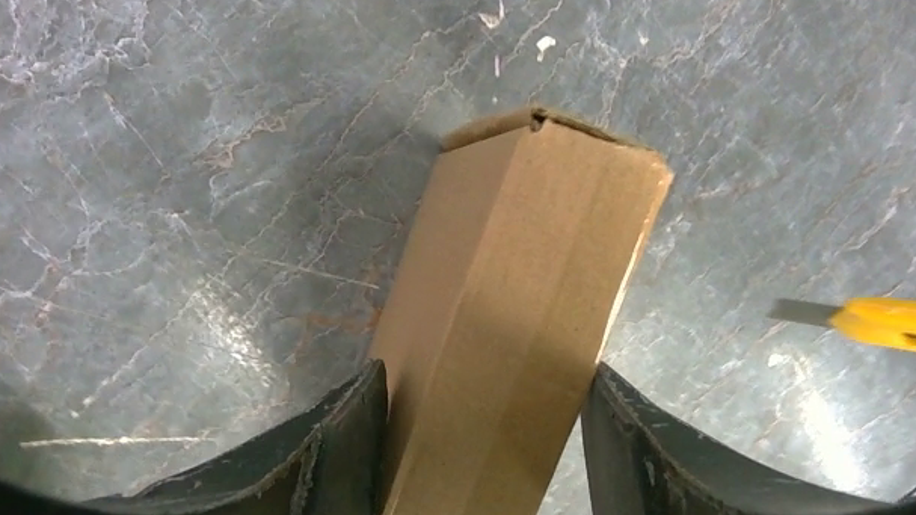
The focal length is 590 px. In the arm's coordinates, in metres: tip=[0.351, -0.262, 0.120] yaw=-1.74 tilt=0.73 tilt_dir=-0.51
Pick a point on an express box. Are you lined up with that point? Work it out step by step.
Express box: at (513, 329)
Where the gripper would land if lowered straight down: (481, 376)
Error right in the image ≈ 0.001 m
Error up in the image ≈ 0.017 m
Image right, in the arm's axes = (cos(yaw), sin(yaw)) = (cos(-1.74), sin(-1.74)) = (-0.168, -0.986)
Image up, in the arm's axes = (-sin(yaw), cos(yaw)) = (0.986, -0.168)
Move = error right × image right + error up × image up = 0.001 × (-0.168, -0.986) + 0.017 × (0.986, -0.168) = (0.017, -0.004) m
New position = tip + move = (0.351, -0.262) + (0.017, -0.004) = (0.368, -0.266) m
Length of the move = √(0.017² + (-0.004)²) = 0.017 m
Lined up (within 0.02 m)? 0.017 < 0.02, so yes
